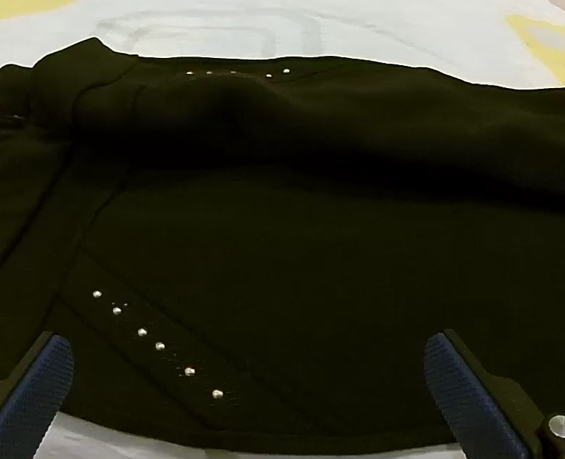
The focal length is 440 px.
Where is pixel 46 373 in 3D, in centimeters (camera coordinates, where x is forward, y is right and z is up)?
(8.8, -5.5, -3.5)

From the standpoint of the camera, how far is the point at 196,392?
181mm

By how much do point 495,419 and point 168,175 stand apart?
22.7cm

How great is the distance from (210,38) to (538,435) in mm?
415

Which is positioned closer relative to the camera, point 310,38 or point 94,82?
point 94,82

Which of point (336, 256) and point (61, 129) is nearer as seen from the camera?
point (336, 256)

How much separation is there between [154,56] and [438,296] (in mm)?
317

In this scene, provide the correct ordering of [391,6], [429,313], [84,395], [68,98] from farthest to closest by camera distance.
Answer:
[391,6], [68,98], [429,313], [84,395]

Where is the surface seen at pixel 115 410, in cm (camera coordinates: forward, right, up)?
(17.2, -7.2, -8.1)

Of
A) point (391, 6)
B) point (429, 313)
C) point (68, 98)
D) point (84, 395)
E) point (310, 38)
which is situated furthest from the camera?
point (391, 6)

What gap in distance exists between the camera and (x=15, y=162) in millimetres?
247

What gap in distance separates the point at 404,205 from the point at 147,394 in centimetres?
17.1

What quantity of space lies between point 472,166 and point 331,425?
17.3 cm

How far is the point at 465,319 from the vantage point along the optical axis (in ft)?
0.679

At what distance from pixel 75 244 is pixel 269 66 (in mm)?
212

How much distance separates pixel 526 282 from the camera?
220 millimetres

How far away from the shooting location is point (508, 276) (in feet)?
0.729

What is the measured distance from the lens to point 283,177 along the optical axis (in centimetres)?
25.9

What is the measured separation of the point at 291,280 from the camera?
218 mm

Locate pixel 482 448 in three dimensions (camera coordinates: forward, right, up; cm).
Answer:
(7.8, 4.3, -4.7)

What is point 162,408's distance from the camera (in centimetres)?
17.5

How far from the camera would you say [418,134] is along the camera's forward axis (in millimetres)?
251

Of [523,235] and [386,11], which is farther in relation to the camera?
[386,11]
